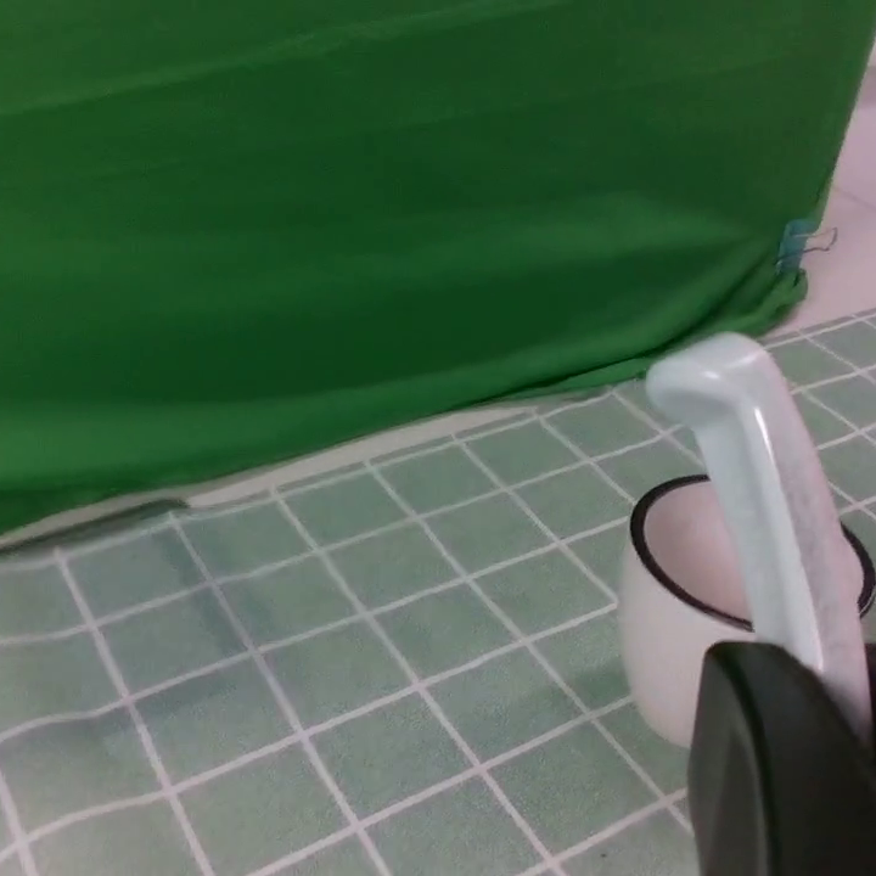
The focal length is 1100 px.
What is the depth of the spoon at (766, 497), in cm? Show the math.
Real span: about 3.9 cm
Endpoints: (697, 343), (870, 727)
Span in the image = sqrt((870 - 697)^2 + (727 - 343)^2) = 421 px
Distance = focal length * real span / span in the image = 1100 * 3.9 / 421 = 10.2 cm
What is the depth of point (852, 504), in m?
0.51
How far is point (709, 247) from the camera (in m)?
0.59
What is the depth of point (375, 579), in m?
0.44
